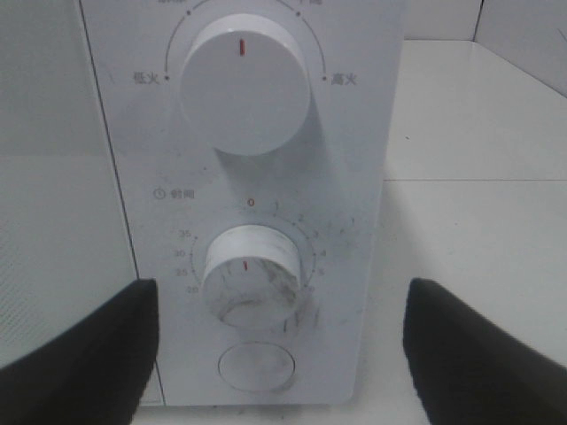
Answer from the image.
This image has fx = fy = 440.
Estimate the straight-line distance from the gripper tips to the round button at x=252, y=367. 4.0 inches
